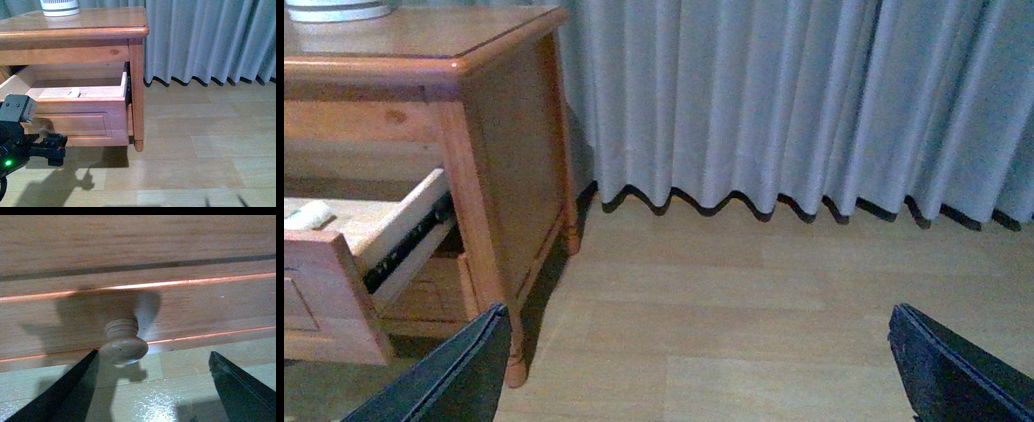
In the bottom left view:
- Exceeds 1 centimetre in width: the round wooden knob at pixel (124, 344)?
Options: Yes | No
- Yes
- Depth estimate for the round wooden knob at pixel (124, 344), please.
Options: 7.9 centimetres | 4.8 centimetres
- 7.9 centimetres
